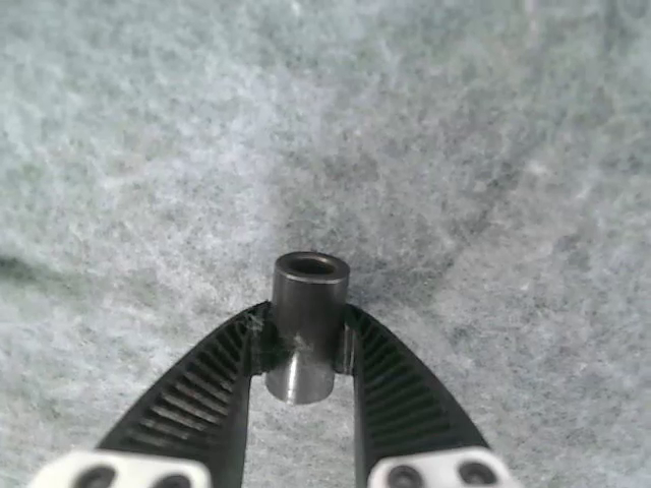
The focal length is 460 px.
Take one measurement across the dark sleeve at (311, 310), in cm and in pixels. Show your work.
True size ≈ 3.9 cm
Opposite edges: (306, 403), (315, 252)
Size in pixels = sqrt((315 - 306)^2 + (403 - 252)^2) = 151 px
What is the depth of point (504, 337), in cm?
13.5
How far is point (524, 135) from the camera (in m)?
0.11
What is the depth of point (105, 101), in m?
0.11
